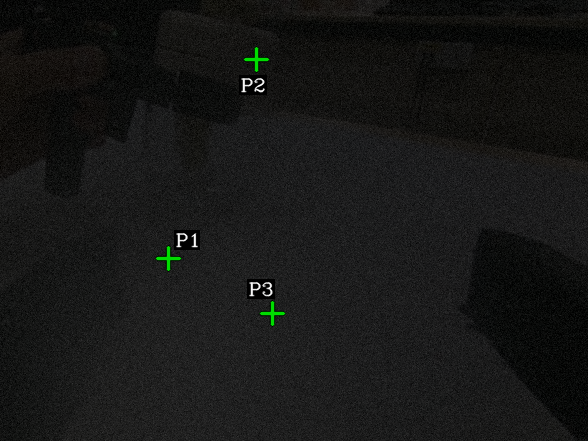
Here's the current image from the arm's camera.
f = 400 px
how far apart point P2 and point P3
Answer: approx. 0.150 m
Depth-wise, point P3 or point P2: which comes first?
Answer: point P3
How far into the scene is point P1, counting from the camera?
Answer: approx. 0.238 m
